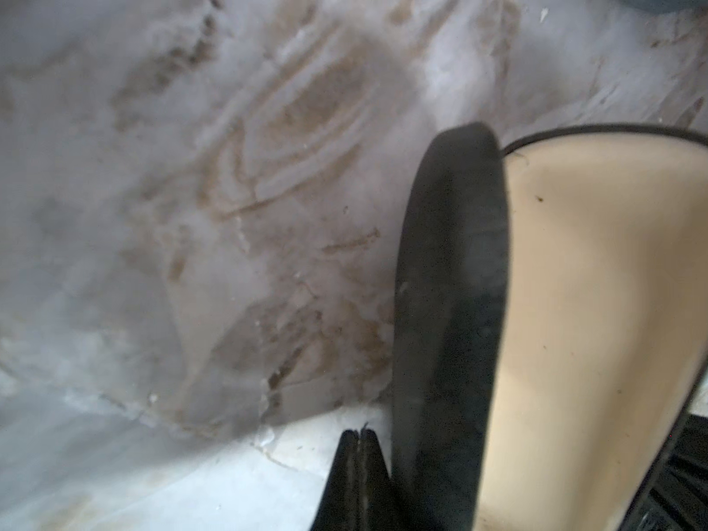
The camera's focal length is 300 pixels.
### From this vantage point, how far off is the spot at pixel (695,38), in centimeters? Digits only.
11.3

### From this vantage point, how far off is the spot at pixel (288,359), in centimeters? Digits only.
9.4

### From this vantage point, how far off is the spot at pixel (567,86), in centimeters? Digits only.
10.0

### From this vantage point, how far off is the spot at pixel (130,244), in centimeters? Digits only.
7.1

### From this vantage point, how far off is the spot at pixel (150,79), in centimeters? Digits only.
6.4

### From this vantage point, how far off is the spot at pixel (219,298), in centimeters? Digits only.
8.1

